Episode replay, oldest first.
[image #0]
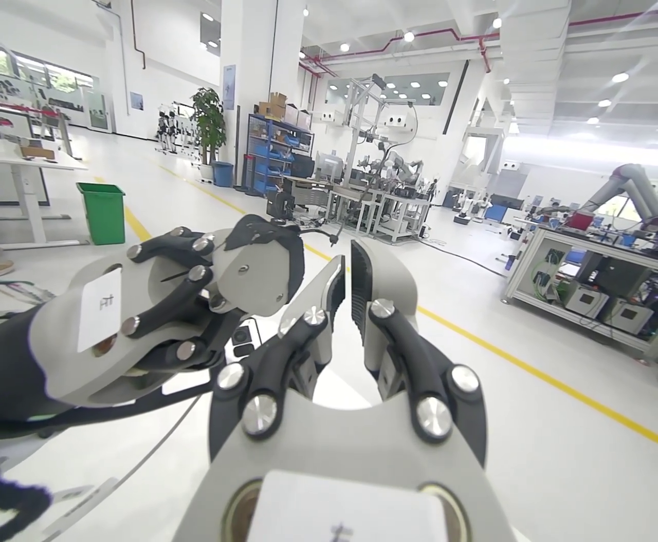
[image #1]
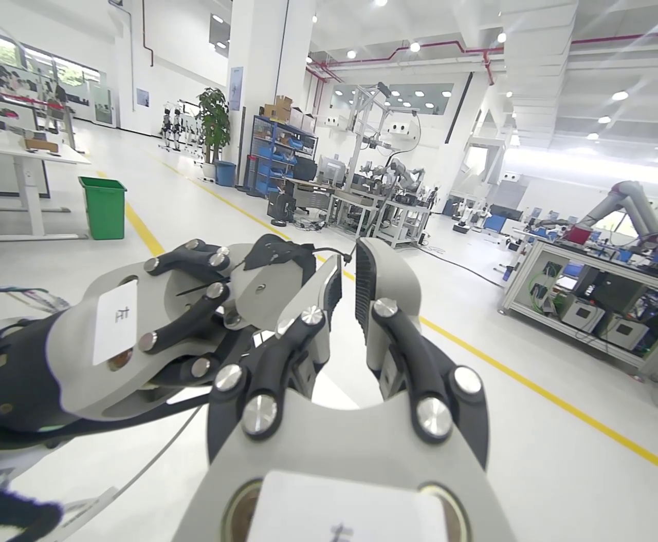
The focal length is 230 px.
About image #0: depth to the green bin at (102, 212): 1.8 m
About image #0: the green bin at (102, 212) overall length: 0.5 m
